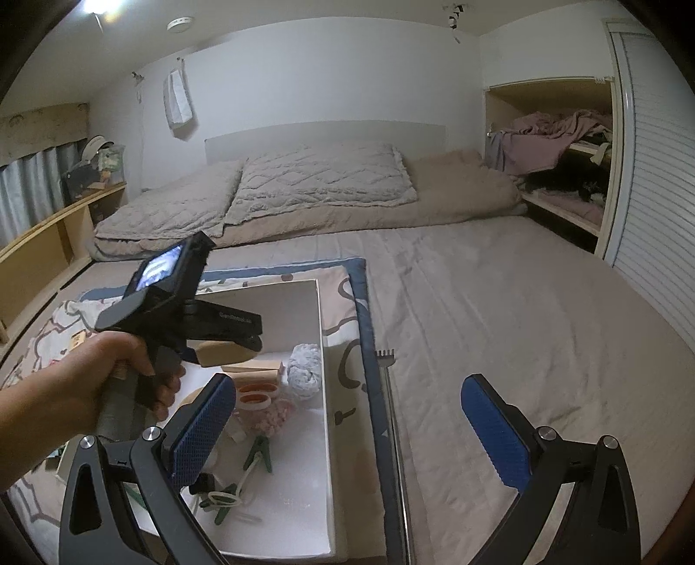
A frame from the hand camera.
Of the spot at (498,290) and the spot at (362,194), the camera is farther from the spot at (362,194).
Of the spot at (223,129) and the spot at (225,392), the one sitting further away is the spot at (223,129).
The spot at (488,116) lies at roughly 970 mm from the camera.
The range from the camera to the spot at (391,121) is 1012 mm.
